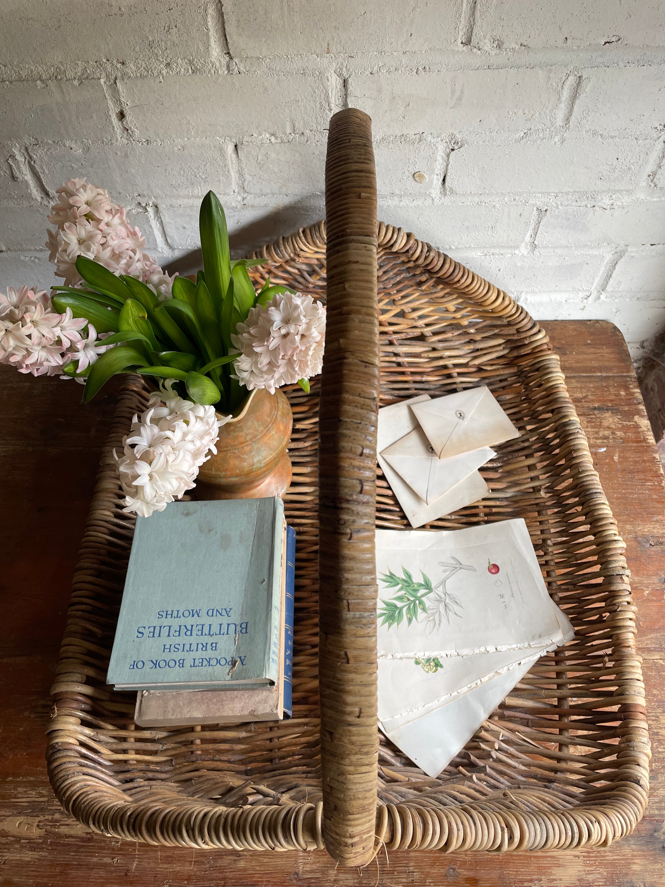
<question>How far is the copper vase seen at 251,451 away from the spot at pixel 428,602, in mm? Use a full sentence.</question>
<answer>The distance separating the copper vase seen at 251,451 and the spot at pixel 428,602 is roughly 221 millimeters.</answer>
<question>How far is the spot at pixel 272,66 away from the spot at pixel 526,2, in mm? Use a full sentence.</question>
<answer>The distance separating the spot at pixel 272,66 and the spot at pixel 526,2 is roughly 209 millimeters.</answer>
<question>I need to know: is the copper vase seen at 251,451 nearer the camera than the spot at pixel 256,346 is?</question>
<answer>No.</answer>
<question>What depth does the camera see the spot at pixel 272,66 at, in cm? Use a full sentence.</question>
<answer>Seen from the camera, the spot at pixel 272,66 lies at a depth of 60.1 centimeters.</answer>
